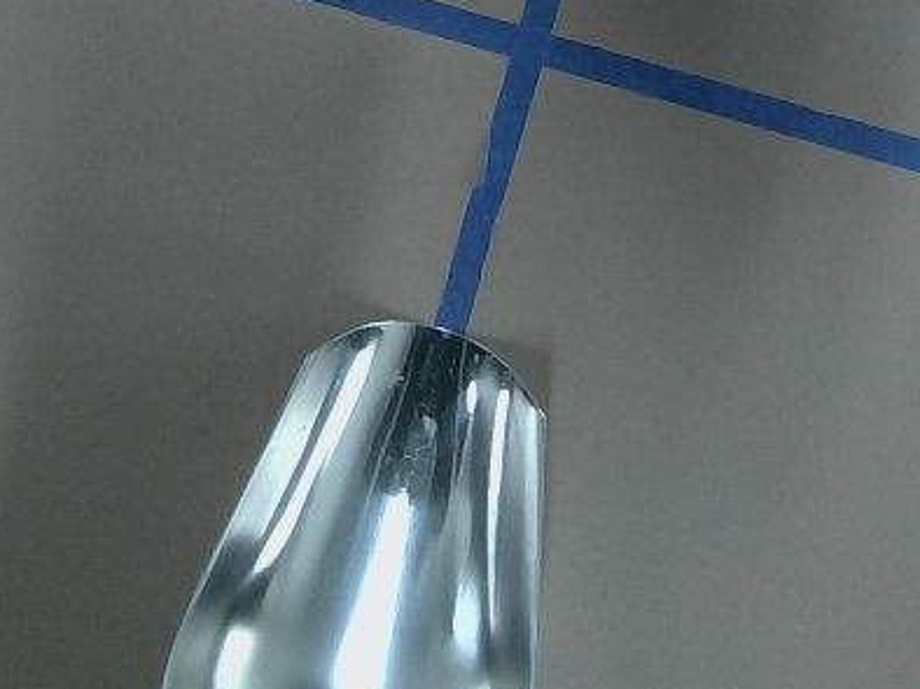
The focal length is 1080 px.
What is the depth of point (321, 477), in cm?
29.8
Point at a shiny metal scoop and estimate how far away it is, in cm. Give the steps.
Location: (360, 627)
Endpoints: (224, 539), (541, 551)
Size in pixels = √((541 - 224)² + (551 - 539)²) = 317 px
Actual size ≈ 8.9 cm
Distance from the camera = focal length · actual size / size in pixels = 1080 · 8.9 / 317 = 30.3 cm
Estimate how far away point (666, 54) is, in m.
0.32
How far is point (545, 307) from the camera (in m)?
0.32
